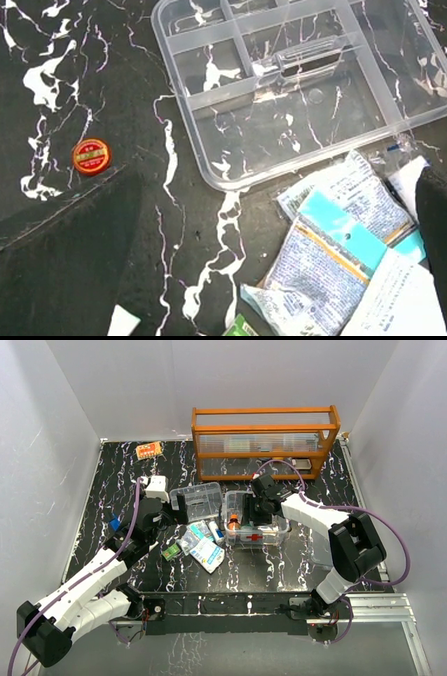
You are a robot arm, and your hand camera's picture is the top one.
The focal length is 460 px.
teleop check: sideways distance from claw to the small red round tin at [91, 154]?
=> 133 millimetres left
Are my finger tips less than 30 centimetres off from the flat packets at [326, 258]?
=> yes
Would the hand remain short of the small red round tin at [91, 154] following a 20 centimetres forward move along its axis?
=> no
